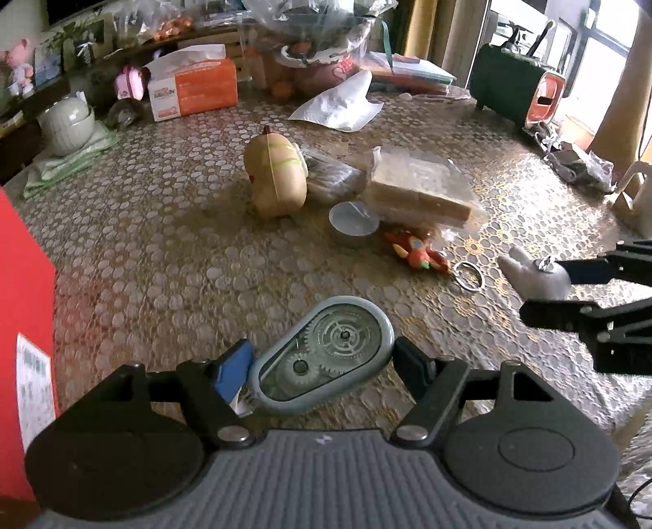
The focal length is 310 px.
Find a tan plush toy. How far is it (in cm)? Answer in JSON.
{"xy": [275, 179], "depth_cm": 21.7}
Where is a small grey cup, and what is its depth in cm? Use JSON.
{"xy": [352, 217], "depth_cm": 23.6}
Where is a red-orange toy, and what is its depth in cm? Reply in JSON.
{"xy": [419, 250], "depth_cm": 21.7}
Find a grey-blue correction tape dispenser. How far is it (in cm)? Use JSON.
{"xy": [321, 359], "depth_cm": 13.9}
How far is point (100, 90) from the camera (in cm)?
116.4
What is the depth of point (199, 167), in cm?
29.6
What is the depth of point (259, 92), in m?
0.43
